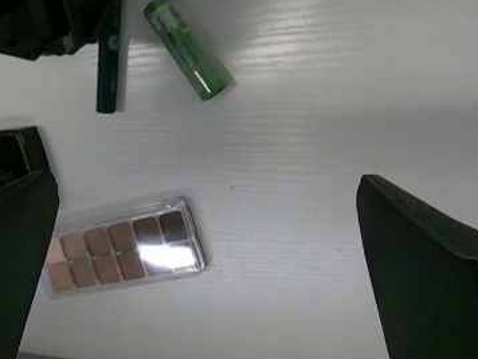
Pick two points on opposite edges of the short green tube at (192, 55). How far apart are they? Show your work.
True size ≈ 7.1 cm
Endpoints: (152, 0), (219, 93)
Apparent size = √((219 − 152)² + (93 − 0)²) = 115 px
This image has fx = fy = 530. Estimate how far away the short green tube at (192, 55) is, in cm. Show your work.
Depth = focal length × true size ÷ apparent size = 530 × 7.1 ÷ 115 = 32.7 cm
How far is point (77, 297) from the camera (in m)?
0.39
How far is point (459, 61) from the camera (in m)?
0.28
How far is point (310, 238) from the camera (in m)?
0.32
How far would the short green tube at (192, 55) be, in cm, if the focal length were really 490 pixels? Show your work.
Depth = focal length × true size ÷ apparent size = 490 × 7.1 ÷ 115 = 30.3 cm
